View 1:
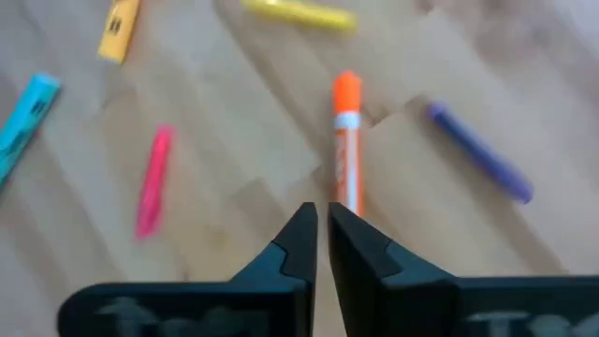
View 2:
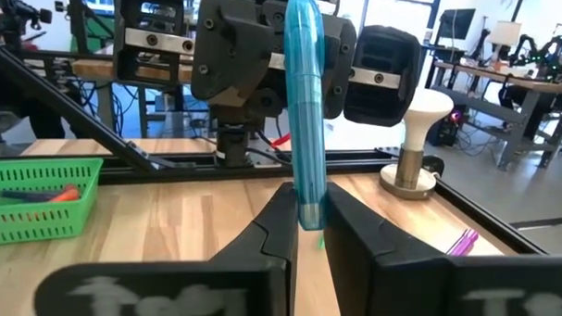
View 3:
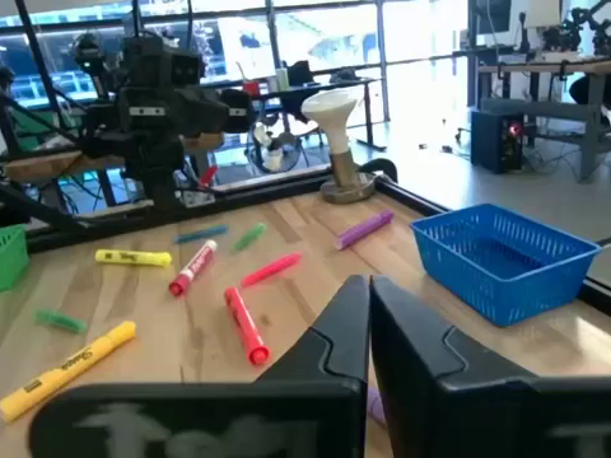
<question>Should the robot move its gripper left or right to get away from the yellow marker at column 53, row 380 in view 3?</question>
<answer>Right.</answer>
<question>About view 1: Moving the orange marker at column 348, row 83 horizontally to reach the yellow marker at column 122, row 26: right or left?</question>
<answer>Left.</answer>
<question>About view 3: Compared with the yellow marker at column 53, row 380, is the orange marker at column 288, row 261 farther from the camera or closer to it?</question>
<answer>Farther.</answer>
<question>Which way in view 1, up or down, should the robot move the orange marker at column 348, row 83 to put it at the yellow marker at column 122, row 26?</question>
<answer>Up.</answer>
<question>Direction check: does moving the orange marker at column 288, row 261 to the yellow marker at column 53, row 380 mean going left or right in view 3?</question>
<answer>Left.</answer>
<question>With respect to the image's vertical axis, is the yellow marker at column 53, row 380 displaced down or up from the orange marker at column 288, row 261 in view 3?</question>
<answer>Down.</answer>
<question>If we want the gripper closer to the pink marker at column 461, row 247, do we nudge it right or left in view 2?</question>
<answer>Right.</answer>
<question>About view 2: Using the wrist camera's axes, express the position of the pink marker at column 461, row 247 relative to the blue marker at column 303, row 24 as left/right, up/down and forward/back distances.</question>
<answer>Right by 22.6 cm; down by 17.3 cm; forward by 29.7 cm.</answer>
